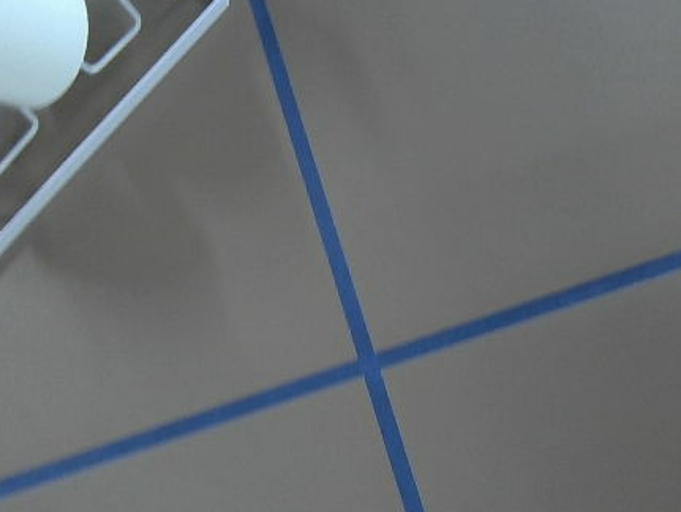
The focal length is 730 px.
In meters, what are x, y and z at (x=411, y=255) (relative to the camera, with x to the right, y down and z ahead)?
(0.041, 0.000, 0.427)

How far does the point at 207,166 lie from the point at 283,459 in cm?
17.5

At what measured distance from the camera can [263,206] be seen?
439mm

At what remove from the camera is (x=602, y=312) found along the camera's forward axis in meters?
0.412

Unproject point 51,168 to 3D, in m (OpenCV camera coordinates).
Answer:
(-0.174, -0.053, 0.451)

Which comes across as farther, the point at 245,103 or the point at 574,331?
the point at 245,103

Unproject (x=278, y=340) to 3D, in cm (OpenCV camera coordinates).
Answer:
(-3.5, 4.8, 42.6)

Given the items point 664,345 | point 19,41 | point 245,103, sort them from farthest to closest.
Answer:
point 245,103 → point 664,345 → point 19,41

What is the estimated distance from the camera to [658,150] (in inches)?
16.64

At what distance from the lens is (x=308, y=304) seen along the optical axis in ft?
1.404

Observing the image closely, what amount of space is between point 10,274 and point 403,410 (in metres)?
0.244

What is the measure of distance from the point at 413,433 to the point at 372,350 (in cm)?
5.1

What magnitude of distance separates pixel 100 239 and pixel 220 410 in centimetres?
12.4

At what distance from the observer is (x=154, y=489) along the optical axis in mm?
420

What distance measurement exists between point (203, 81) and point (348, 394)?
8.20 inches

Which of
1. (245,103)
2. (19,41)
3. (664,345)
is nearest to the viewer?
(19,41)

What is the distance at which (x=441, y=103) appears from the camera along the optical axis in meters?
0.438

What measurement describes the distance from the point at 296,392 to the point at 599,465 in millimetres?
172

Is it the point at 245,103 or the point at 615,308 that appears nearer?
the point at 615,308

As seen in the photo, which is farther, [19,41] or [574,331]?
[574,331]

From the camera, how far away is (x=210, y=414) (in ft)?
1.390

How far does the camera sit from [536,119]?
432mm

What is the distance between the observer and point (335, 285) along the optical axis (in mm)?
428
